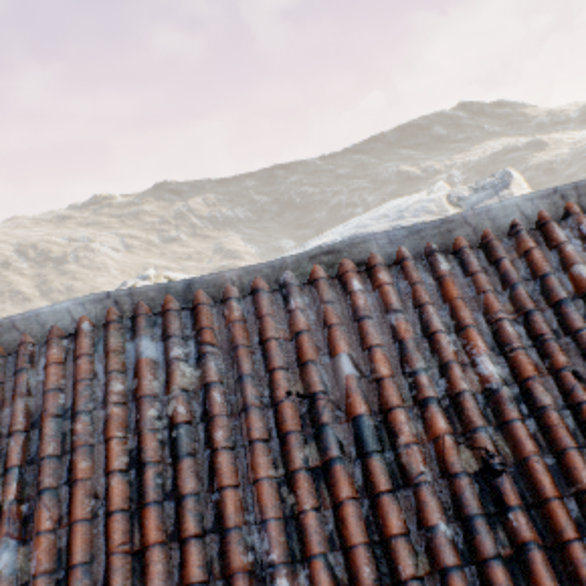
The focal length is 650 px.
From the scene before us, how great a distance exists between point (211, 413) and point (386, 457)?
98 centimetres

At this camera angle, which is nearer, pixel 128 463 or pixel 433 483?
pixel 433 483

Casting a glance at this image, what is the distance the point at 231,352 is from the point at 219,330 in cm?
21

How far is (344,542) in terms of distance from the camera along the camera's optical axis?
9.66ft

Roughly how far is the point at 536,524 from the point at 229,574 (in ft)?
4.71

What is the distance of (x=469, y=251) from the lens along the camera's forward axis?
404 cm

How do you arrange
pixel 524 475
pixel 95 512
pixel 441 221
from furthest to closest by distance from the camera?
1. pixel 441 221
2. pixel 95 512
3. pixel 524 475

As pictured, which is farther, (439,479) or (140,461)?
(140,461)

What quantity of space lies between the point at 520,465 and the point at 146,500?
1.85 m

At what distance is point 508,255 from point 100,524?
2.82m

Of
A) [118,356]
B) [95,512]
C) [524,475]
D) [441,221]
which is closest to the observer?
[524,475]

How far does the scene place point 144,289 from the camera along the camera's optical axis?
4.12 m

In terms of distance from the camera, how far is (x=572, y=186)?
4.15 metres

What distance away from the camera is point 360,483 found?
3.15 metres

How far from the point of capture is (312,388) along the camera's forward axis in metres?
3.51

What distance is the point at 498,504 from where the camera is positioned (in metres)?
2.96

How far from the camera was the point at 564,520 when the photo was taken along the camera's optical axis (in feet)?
9.29

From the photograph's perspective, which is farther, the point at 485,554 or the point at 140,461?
the point at 140,461

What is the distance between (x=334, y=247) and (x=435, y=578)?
2.09 metres

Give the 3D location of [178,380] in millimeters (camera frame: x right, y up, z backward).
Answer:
(-641, -512, -3662)

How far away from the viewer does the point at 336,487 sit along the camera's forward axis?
311 cm

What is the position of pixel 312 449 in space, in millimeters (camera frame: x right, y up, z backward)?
(104, -826, -3318)

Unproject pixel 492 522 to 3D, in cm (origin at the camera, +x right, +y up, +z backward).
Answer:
(93, -108, -293)
